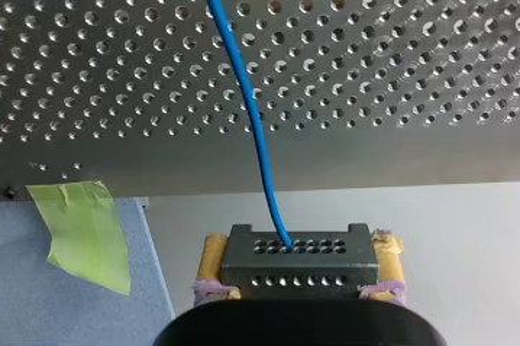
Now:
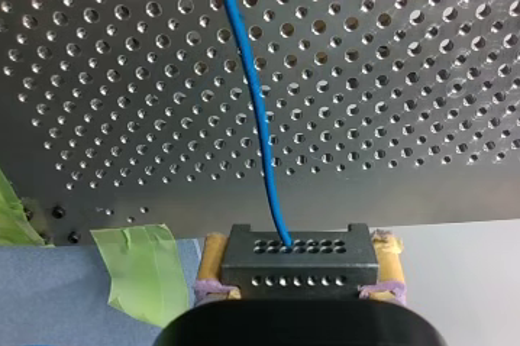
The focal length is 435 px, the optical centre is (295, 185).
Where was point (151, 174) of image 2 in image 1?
[82, 128]
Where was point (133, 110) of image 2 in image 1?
[58, 60]
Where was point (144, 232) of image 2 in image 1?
[81, 189]
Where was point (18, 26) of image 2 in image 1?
out of view
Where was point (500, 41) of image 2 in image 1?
out of view
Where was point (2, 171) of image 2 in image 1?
out of view
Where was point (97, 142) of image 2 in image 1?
[24, 93]
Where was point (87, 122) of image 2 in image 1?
[12, 71]
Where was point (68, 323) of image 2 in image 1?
[13, 282]
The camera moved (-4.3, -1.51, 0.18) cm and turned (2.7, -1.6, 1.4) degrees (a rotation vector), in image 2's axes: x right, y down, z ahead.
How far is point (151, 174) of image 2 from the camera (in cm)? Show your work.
Match in image 1: (82, 128)
Lens distortion: small
Without the rotation = (82, 128) rotated by (-2.7, 1.6, -1.4) degrees = (97, 154)
Shift in x = 97 - 151 = -54 px
Pixels from centre = 97 - 295 = -198 px
Depth = (focal length * move right - pixels from centre * move ahead) / shift = (435 * (-4.3) - (-198) * 0.18) / (-54) = (-1870.5 - (-35.64)) / (-54) = -1834.86 / (-54) = 34.0 cm
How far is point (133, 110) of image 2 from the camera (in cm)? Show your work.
Match in image 1: (58, 60)
Lens distortion: small
Without the rotation = (58, 60) rotated by (-2.7, 1.6, -1.4) degrees = (74, 89)
Shift in x = 74 - 133 = -59 px
Pixels from centre = 74 - 295 = -221 px
Depth = (focal length * move right - pixels from centre * move ahead) / shift = (435 * (-4.3) - (-221) * 0.18) / (-59) = (-1870.5 - (-39.78)) / (-59) = -1830.72 / (-59) = 31.0 cm
